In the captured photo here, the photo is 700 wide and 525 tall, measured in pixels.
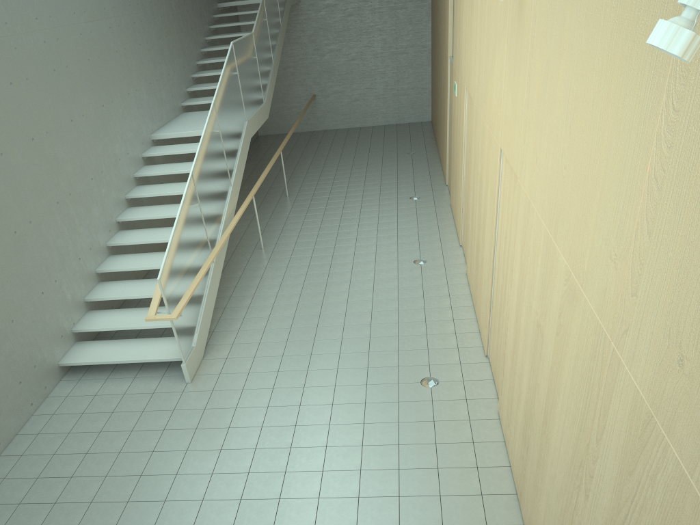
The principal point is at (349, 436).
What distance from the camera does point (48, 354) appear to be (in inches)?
249

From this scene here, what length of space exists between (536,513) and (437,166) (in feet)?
33.3

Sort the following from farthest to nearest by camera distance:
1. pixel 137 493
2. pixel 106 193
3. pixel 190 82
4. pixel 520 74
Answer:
pixel 190 82, pixel 106 193, pixel 137 493, pixel 520 74

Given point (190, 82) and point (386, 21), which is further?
point (386, 21)

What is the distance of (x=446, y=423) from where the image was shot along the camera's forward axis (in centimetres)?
529

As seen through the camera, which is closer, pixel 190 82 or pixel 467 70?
pixel 467 70

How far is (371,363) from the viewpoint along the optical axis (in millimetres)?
6217

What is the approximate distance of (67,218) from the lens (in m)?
6.75

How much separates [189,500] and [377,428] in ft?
5.80

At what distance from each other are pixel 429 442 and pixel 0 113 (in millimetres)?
5247

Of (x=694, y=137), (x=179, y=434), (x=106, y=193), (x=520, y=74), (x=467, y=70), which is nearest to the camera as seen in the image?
(x=694, y=137)

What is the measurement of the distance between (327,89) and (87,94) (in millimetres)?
9600

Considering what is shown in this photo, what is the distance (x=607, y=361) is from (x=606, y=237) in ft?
1.63

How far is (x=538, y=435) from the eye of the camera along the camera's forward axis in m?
3.70

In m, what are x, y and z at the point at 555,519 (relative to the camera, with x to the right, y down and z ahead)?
(1.18, 0.47, 3.33)

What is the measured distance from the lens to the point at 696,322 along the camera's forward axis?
5.38 ft

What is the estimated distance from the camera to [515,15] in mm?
4034

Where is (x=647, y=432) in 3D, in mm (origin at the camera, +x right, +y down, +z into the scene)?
(1024, -14, 2001)

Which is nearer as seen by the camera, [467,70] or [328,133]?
[467,70]

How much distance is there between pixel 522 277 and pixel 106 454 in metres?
3.93

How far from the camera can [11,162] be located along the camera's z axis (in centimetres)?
581

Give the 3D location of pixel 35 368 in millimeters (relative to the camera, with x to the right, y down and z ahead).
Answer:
(-3296, -709, 6095)

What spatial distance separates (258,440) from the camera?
17.5ft
